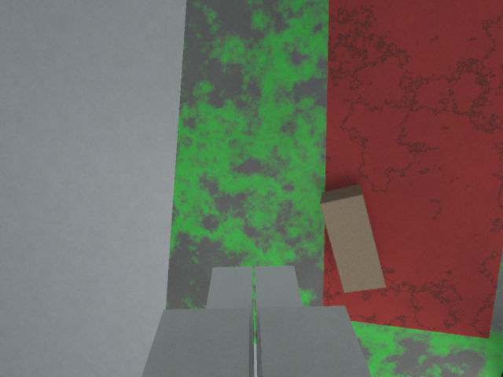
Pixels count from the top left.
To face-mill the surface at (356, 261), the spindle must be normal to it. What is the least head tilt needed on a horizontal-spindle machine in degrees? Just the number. 90
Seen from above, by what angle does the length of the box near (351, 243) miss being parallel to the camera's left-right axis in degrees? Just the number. 73
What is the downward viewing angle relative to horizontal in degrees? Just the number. 70
